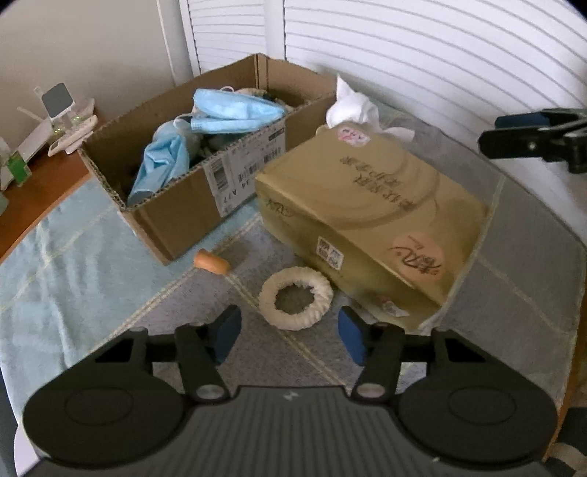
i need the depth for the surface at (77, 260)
20.2 cm.
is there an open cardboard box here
Yes.
